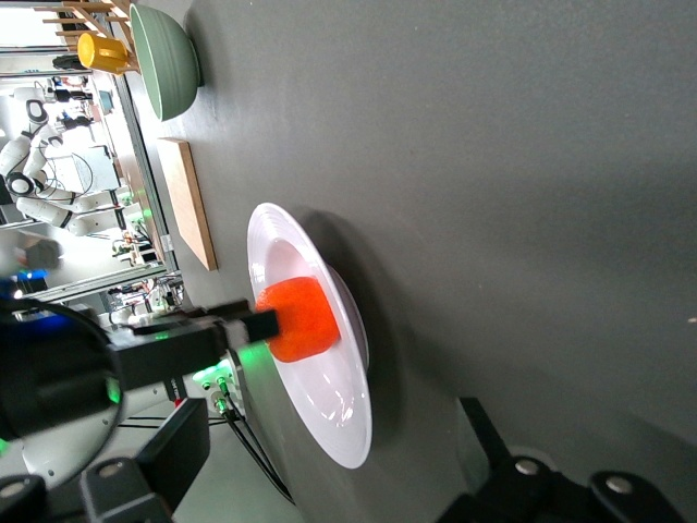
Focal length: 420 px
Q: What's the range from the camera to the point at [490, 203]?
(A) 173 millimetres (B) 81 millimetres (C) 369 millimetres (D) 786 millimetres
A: (A) 173 millimetres
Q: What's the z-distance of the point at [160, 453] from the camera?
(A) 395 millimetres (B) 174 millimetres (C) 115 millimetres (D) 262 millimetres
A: (C) 115 millimetres
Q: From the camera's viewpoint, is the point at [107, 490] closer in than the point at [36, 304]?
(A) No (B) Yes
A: (B) Yes
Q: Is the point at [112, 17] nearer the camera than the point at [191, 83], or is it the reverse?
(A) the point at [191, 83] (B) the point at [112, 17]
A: (A) the point at [191, 83]
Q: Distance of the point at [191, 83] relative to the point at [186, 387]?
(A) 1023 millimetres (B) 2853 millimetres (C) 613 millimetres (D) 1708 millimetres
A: (C) 613 millimetres
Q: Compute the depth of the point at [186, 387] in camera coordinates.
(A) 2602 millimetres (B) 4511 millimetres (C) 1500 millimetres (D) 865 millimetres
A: (D) 865 millimetres
